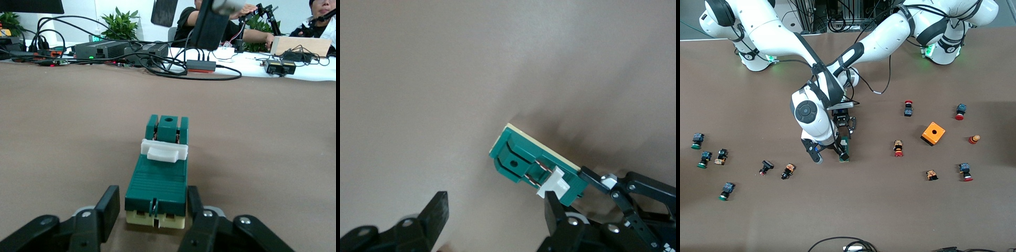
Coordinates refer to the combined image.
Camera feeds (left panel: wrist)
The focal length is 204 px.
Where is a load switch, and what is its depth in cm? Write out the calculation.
Pixel: (160, 173)
Endpoints: (134, 169), (187, 173)
Size in the image = √((187 - 134)² + (173 - 169)²) = 53 px
Actual size ≈ 4.3 cm
Depth = focal length × actual size / size in the image = 204 × 4.3 / 53 = 16.6 cm
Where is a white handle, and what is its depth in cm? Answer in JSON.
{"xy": [165, 150], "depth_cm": 16.3}
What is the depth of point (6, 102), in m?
0.35
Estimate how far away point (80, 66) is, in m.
0.62
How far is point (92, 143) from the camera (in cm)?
25.1
